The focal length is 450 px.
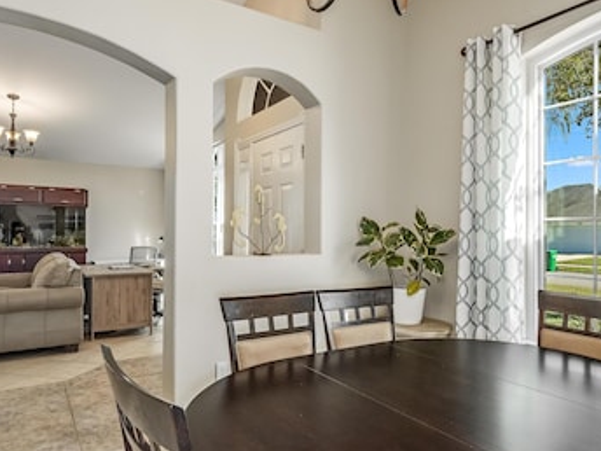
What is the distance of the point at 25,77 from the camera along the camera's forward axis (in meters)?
4.85

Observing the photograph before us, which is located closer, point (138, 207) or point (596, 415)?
point (596, 415)

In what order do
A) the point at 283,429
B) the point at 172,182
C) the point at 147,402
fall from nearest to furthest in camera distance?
the point at 147,402 < the point at 283,429 < the point at 172,182

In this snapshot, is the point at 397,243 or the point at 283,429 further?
the point at 397,243

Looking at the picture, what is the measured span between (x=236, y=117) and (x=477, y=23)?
8.89ft

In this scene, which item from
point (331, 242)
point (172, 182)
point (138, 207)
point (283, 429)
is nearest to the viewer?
point (283, 429)

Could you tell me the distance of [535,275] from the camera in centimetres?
269

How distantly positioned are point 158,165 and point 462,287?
7.53 metres

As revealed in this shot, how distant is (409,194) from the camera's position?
3350 mm

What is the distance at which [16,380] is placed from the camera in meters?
3.99

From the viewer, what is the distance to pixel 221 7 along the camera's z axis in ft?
8.78

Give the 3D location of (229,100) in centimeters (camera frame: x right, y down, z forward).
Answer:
(-77, -140, 507)

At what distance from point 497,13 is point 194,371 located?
2.85m

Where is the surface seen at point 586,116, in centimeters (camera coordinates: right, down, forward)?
(166, -63, 254)

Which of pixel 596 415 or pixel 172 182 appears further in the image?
pixel 172 182

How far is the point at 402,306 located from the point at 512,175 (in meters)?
1.07

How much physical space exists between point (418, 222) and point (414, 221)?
0.77ft

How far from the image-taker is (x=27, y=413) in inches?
128

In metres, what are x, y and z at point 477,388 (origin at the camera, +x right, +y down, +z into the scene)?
(0.58, 0.53, 1.44)

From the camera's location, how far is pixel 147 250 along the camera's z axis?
8.46m

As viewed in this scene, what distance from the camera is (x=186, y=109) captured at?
2517mm

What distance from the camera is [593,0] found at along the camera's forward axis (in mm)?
2306

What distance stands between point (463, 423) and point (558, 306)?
1168 mm
